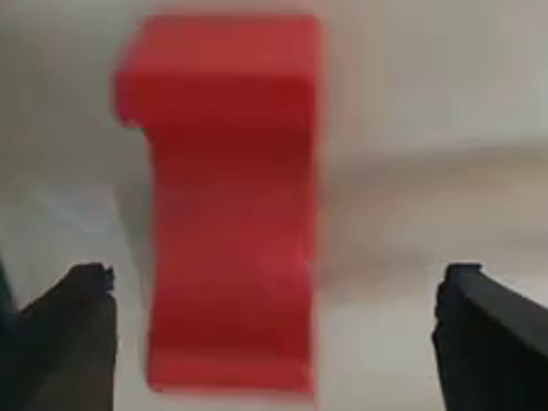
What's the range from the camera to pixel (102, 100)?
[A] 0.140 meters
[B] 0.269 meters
A
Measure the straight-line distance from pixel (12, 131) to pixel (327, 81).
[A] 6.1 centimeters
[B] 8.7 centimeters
A
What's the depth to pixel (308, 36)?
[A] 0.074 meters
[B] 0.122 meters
B
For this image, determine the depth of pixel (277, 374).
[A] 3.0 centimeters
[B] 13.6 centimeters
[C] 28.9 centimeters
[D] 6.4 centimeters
B
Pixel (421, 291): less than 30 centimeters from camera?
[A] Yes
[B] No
A
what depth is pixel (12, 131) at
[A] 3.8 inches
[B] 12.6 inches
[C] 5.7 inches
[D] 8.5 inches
C
